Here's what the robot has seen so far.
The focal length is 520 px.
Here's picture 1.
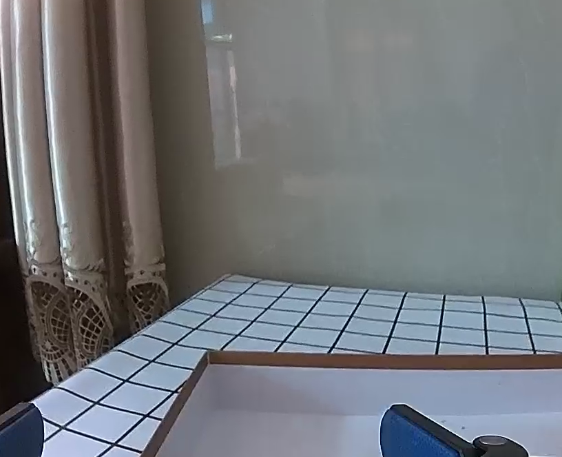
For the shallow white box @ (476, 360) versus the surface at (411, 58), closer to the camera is the shallow white box @ (476, 360).
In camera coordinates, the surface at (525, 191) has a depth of 572 millimetres.
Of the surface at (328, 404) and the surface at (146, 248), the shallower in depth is the surface at (328, 404).
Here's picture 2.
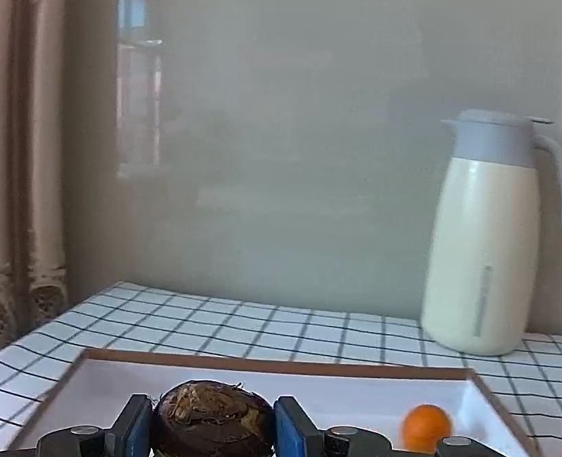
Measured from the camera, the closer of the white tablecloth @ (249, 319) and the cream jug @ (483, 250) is the cream jug.
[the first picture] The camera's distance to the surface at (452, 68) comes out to 579 millimetres.
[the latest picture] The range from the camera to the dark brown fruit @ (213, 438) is 127 millimetres.
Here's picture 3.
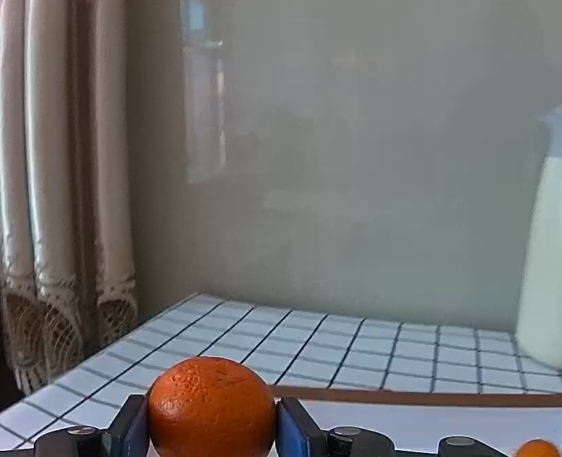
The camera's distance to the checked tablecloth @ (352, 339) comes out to 570 millimetres.
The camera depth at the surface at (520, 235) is 586 millimetres.
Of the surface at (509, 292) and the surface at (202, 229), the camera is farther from the surface at (202, 229).
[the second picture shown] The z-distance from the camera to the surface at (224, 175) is 715 millimetres.
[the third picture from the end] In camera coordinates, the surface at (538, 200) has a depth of 567 millimetres.
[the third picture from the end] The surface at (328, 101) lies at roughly 639 millimetres from the camera.
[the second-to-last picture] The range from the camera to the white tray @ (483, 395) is 380 millimetres.
